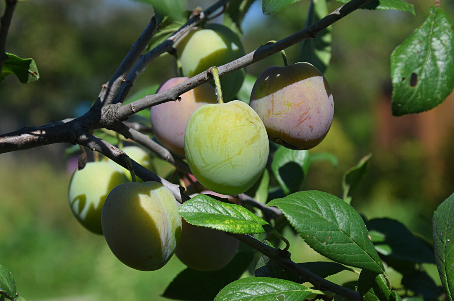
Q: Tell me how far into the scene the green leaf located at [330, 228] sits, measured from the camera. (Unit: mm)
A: About 240 mm from the camera.
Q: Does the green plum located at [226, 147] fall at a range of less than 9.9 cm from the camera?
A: No.
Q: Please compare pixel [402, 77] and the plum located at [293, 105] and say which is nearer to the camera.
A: The plum located at [293, 105] is nearer.
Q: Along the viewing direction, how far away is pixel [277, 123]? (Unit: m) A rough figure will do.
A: Around 0.26 m.
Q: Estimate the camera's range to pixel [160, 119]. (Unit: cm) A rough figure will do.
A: 31 cm or so.
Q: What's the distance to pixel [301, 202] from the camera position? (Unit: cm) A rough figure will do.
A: Depth: 24 cm.
